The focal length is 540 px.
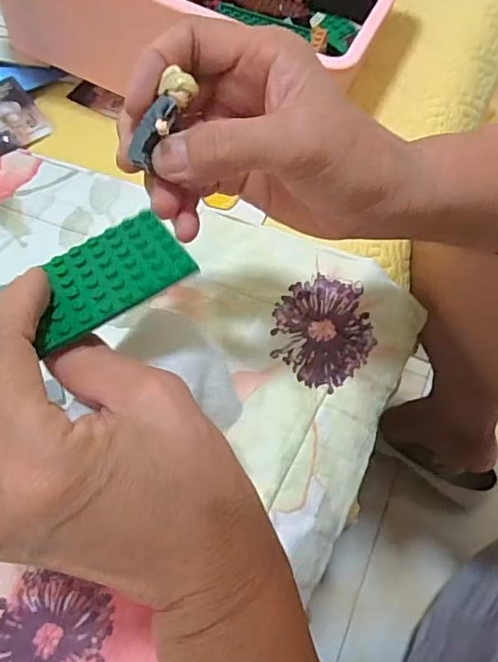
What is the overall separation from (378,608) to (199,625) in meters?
0.602

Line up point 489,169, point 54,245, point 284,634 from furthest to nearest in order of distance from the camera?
point 54,245, point 489,169, point 284,634

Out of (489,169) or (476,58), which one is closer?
(489,169)

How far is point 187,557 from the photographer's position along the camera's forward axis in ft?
0.542

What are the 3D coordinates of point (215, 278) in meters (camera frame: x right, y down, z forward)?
(-0.025, -0.037, 0.388)

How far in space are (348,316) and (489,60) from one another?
362 mm

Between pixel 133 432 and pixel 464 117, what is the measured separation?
18.61 inches

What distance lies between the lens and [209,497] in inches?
6.49

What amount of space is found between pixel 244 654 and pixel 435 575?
64.7cm

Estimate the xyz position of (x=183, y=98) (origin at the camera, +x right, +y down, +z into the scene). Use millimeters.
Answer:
(-28, -96, 225)

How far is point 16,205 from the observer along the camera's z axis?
414 mm

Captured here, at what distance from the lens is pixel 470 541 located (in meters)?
0.758

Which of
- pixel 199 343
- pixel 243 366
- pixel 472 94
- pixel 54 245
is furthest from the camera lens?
pixel 472 94

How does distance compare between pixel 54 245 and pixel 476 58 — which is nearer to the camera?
pixel 54 245

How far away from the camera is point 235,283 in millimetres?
388

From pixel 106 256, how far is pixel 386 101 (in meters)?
0.363

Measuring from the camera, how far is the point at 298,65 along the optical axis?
0.231m

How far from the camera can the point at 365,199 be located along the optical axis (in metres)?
0.239

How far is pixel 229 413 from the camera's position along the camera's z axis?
9.66 inches

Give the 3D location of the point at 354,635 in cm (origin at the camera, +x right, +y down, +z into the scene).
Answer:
(12.6, 36.8, 65.9)

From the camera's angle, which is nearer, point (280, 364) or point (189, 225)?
point (189, 225)

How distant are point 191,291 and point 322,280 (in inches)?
3.56

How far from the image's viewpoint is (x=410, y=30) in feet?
1.726
